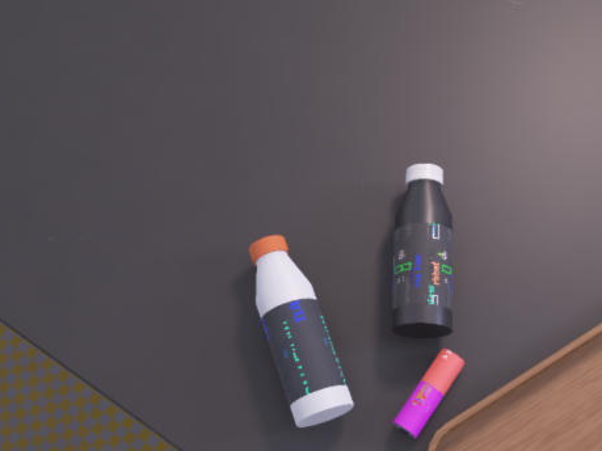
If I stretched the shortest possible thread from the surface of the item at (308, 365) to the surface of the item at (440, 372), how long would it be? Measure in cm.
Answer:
3.3 cm.
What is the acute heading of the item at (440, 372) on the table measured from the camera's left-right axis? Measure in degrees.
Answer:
54 degrees.
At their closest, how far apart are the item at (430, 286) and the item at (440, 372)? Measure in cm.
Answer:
1.1 cm.
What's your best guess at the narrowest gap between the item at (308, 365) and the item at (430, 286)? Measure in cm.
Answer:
4.8 cm.
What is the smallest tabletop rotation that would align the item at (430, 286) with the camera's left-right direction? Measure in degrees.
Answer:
87 degrees.
